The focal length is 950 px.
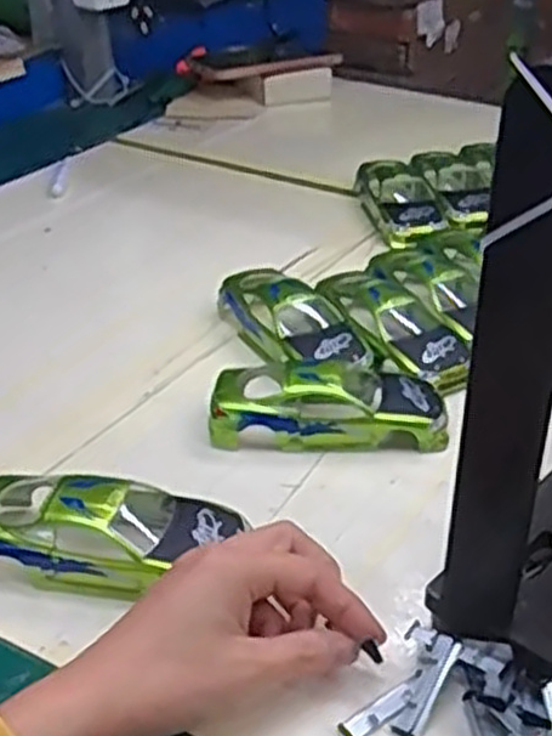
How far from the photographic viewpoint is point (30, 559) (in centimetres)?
42.2

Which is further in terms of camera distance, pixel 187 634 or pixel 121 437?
pixel 121 437

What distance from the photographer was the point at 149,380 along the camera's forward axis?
0.57 metres

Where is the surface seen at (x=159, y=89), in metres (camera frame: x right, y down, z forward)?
(-0.125, -0.300, 1.068)

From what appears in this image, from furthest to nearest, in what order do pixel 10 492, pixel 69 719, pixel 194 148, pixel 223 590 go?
pixel 194 148, pixel 10 492, pixel 223 590, pixel 69 719

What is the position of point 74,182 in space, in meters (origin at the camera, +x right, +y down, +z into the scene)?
(-0.172, -0.158, 0.847)

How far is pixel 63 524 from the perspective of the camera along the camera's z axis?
42.0cm

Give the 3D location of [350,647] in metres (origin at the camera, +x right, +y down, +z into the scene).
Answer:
(0.029, 0.111, 0.366)

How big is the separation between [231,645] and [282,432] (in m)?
0.18

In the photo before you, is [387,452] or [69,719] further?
[387,452]

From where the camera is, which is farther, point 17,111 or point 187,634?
point 17,111

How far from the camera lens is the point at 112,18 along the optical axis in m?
1.01

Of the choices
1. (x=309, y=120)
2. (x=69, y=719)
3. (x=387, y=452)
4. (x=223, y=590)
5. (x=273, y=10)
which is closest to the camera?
(x=69, y=719)

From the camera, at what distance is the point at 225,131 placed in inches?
38.83

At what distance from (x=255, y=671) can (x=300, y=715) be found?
3.2 centimetres

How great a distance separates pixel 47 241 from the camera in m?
0.77

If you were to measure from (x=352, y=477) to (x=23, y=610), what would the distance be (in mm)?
174

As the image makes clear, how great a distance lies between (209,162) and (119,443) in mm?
486

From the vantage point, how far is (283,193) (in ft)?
2.85

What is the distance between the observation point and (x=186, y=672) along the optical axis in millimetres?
332

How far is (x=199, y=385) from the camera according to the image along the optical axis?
575 millimetres

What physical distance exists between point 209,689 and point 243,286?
343 mm

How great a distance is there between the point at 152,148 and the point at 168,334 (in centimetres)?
39.5
